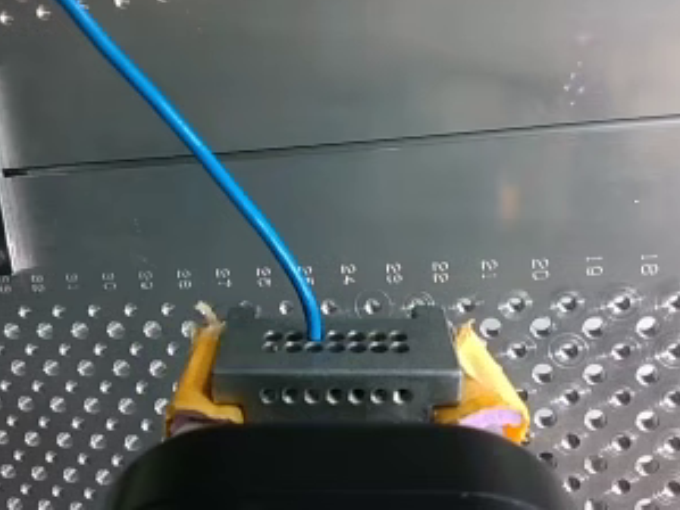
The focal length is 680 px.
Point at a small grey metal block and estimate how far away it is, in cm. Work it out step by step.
Pixel: (378, 374)
Edge pixels: (214, 364), (458, 364)
Span in the image = 458 - 214 = 244 px
True span: about 3.9 cm
Depth = focal length * true span / span in the image = 680 * 3.9 / 244 = 10.9 cm
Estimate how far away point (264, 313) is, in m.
0.313
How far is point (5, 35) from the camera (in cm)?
31.7
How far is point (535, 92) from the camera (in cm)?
26.4
